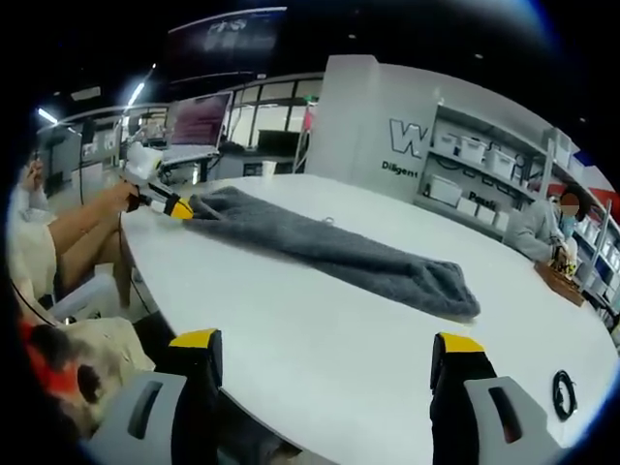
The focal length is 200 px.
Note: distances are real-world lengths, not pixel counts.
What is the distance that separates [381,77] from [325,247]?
303.6cm

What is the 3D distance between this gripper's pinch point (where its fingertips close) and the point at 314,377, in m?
0.080

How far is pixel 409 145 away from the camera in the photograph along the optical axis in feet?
7.584

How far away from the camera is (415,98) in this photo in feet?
6.707

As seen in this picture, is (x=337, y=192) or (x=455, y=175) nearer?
(x=337, y=192)

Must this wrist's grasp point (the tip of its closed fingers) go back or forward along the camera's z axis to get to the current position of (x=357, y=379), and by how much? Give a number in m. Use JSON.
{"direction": "forward", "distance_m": 0.036}

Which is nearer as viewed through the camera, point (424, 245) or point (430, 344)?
point (430, 344)

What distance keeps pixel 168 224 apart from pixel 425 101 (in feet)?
9.852

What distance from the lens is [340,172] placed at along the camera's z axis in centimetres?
283.0

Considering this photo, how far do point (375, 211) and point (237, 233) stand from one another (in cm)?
52.2

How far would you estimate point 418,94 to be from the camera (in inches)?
78.58

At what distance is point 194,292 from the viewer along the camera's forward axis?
221mm

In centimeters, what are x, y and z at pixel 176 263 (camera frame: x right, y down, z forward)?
(-22.2, 3.4, 26.1)

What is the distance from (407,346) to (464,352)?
15.9 centimetres

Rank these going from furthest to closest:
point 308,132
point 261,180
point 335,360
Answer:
1. point 308,132
2. point 261,180
3. point 335,360

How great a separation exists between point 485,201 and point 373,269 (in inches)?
105.73

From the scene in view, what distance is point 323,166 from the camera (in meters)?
2.881

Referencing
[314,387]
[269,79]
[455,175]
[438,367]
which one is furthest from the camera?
[269,79]

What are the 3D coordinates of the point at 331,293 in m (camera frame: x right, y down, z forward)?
(0.016, 0.073, 0.283)

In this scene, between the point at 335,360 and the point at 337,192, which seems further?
the point at 337,192

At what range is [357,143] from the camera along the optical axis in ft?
8.494

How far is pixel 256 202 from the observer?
1.774 feet

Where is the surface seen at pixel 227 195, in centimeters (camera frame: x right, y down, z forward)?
(-27.5, -13.6, 55.3)

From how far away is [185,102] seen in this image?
60.1 centimetres

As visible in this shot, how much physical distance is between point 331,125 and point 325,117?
0.171 meters

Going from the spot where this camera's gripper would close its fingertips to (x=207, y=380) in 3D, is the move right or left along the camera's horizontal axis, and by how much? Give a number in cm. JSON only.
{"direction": "left", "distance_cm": 5.5}

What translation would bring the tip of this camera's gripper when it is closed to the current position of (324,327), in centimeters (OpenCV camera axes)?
(-0.7, 4.4, 9.4)
